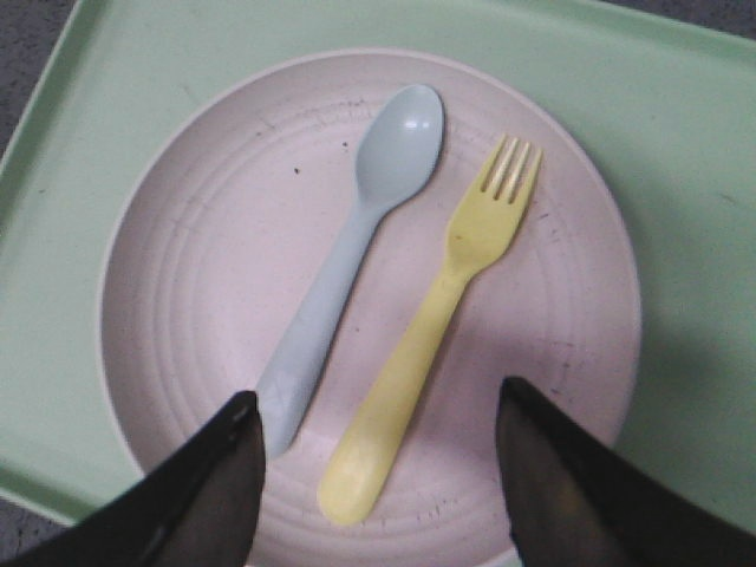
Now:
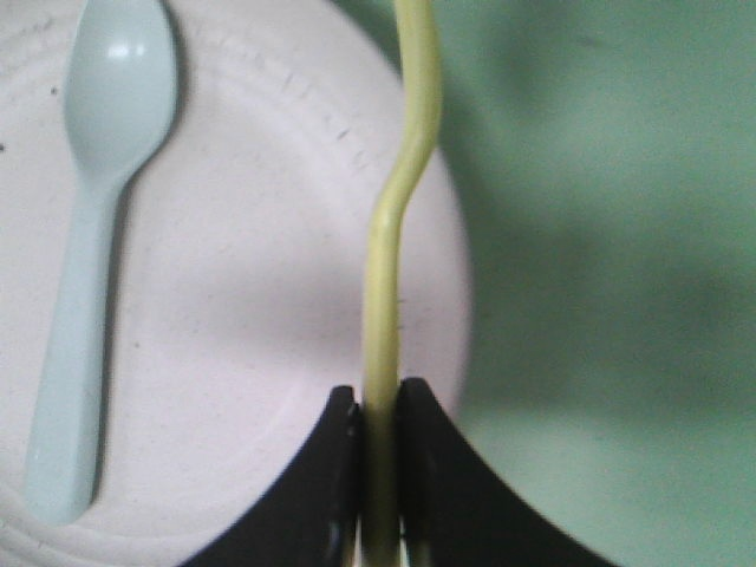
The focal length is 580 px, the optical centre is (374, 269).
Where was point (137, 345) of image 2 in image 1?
[357, 329]
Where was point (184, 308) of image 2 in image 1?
[398, 310]
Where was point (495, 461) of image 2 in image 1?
hidden
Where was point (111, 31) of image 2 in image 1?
[407, 115]
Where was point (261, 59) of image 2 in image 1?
[500, 153]
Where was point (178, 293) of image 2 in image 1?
[397, 298]
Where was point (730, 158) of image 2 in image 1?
out of view
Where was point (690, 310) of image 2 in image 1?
out of view
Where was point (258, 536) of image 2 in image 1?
on the gripper
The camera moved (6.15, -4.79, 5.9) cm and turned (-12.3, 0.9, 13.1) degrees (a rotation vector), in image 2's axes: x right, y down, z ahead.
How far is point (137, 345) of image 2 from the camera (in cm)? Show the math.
Same point in image 1: (357, 329)
Lens distortion: small
Corrected for the turn = (357, 329) rotated by (12.3, -0.9, -13.1) degrees = (348, 208)
Parallax in x = 348 - 137 = 211 px
Pixels from centre = 348 - 374 = -26 px
Depth = (focal length * move right - pixels from centre * move ahead) / parallax = (580 * 6.15 - (-26) * 5.9) / 211 = (3567 - (-153.4)) / 211 = 3720.4 / 211 = 17.6 cm
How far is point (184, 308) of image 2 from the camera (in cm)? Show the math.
Same point in image 1: (398, 310)
Lens distortion: small
Corrected for the turn = (398, 310) rotated by (12.3, -0.9, -13.1) degrees = (384, 180)
Parallax in x = 384 - 184 = 200 px
Pixels from centre = 384 - 374 = 10 px
Depth = (focal length * move right - pixels from centre * move ahead) / parallax = (580 * 6.15 - 10 * 5.9) / 200 = (3567 - 59) / 200 = 3508 / 200 = 17.5 cm
